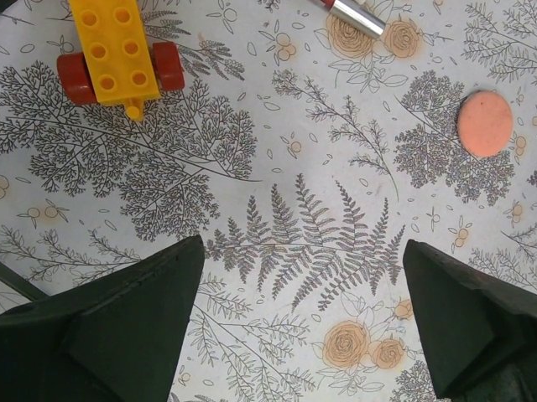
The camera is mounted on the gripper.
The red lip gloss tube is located 17.8 centimeters from the end effector's fingertips.
